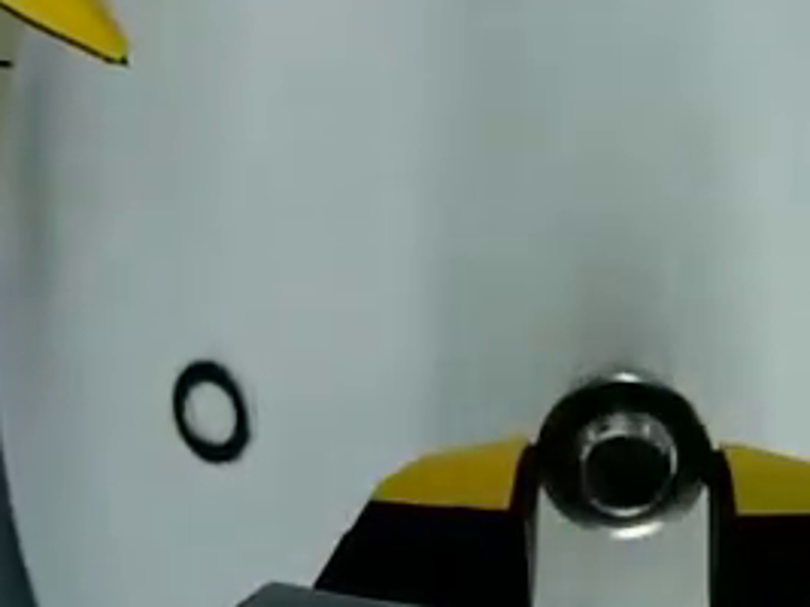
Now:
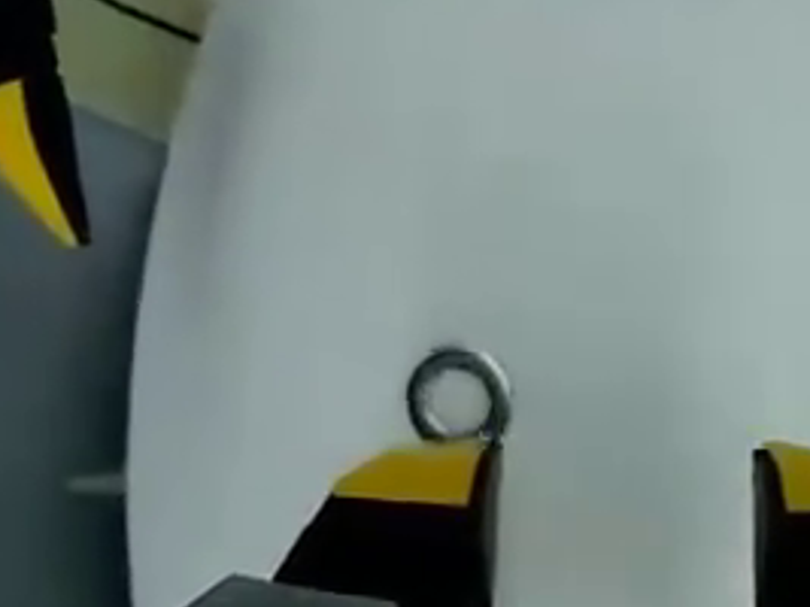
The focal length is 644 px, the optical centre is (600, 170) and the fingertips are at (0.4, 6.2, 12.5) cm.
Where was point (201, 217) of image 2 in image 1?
[31, 261]
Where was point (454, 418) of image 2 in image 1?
[214, 431]
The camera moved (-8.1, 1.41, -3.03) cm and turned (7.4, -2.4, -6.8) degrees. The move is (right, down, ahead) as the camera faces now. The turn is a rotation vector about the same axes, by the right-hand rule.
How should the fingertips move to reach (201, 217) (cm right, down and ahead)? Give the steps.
Match in image 1: (31, 261)
Lens distortion: too large to triangulate
Estimated depth ≈ 22.7 cm
Right of the camera ≈ -16.3 cm
Down from the camera ≈ 1.9 cm
Offset = (right, down, depth) − fingertips = (-16.3, 1.9, 22.7) − (0.4, 6.2, 12.5) = (-16.7, -4.3, 10.2) cm
Between the fingers? no
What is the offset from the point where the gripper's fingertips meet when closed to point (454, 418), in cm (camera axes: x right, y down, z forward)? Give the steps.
Match in image 1: (214, 431)
Lens distortion: too large to triangulate
Estimated depth ≈ 19.9 cm
Right of the camera ≈ -4.8 cm
Down from the camera ≈ 8.3 cm
Offset = (right, down, depth) − fingertips = (-4.8, 8.3, 19.9) − (0.4, 6.2, 12.5) = (-5.2, 2.1, 7.4) cm
Between the fingers? no
